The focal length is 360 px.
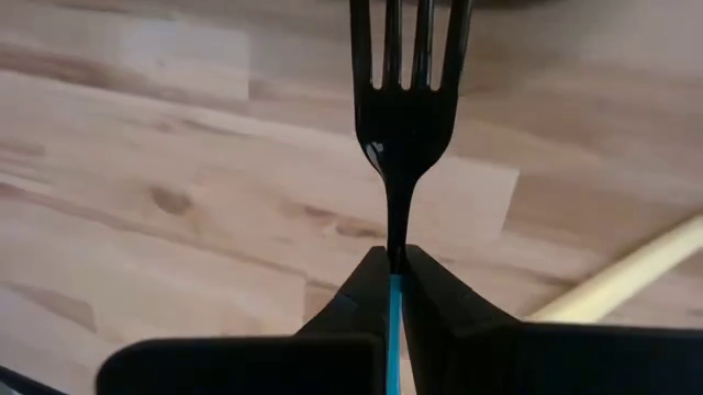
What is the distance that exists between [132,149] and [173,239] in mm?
66

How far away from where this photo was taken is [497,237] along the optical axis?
18.1 cm

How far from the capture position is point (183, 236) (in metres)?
0.24

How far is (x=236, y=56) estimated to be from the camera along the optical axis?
0.19m

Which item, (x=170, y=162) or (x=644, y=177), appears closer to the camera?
(x=644, y=177)

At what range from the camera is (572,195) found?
0.541 feet

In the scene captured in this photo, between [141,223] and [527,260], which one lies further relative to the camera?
[141,223]

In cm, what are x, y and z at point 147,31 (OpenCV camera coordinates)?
(-11.8, -9.4, 19.9)

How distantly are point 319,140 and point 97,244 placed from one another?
0.21m

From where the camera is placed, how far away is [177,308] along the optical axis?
270 mm

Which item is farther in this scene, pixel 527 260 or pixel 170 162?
pixel 170 162

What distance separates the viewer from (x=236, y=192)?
0.22 meters

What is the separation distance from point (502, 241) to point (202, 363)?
17.2 cm

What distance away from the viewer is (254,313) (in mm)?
249

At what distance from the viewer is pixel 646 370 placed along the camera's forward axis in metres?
0.04

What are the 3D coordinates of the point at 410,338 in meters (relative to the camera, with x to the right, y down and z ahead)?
(0.013, 0.034, 0.085)

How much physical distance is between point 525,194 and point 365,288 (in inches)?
4.95

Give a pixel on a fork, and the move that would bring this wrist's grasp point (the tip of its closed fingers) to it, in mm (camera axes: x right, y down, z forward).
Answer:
(405,110), offset (2, -41, -18)
